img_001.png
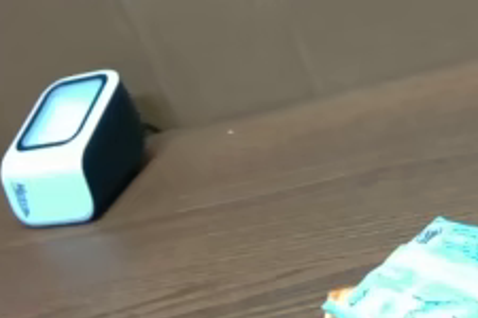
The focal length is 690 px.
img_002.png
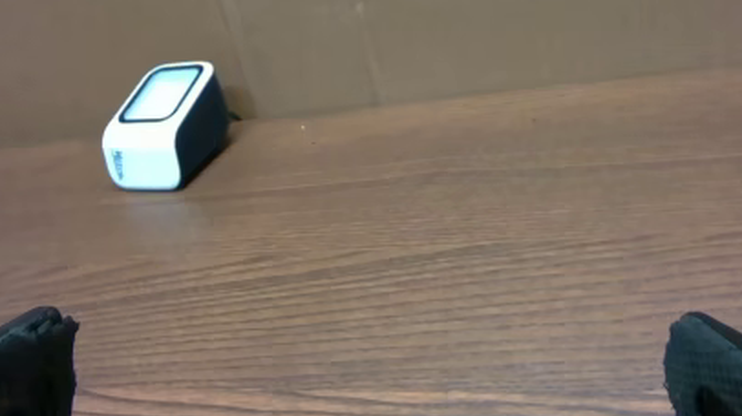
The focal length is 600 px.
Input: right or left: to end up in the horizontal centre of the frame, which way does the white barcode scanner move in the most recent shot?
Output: Right
